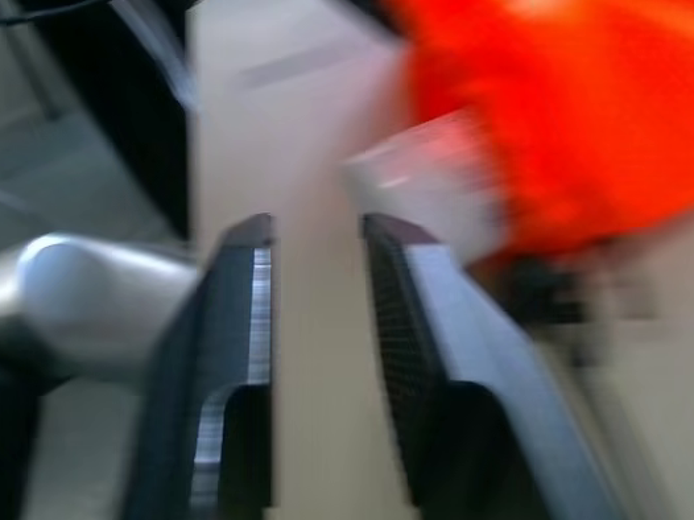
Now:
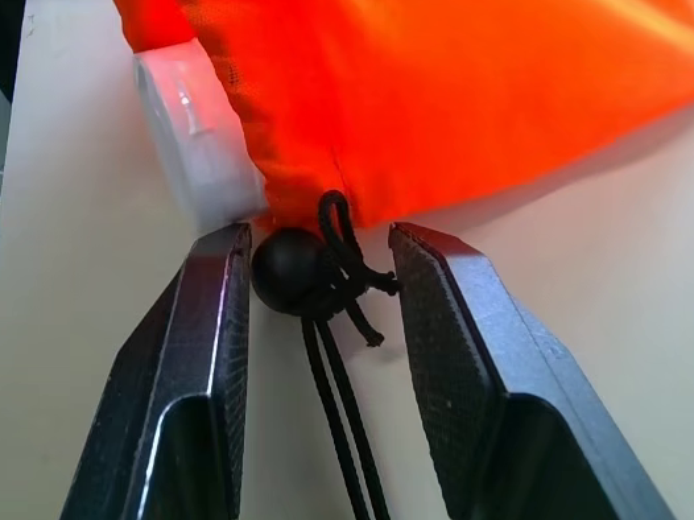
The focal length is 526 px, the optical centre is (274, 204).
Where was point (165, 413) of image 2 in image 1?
on the gripper
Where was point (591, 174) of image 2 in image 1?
out of view
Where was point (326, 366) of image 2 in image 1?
hidden
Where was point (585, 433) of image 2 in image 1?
on the gripper
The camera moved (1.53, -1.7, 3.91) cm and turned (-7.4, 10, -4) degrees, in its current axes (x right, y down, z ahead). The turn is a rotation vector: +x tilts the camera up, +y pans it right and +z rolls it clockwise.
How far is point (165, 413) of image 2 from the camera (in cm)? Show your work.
Match in image 1: it moves with the camera, so can't triangulate
Estimated depth: about 5.7 cm
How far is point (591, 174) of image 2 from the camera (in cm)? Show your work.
Match in image 1: out of view, so can't triangulate
Estimated depth: about 12.7 cm
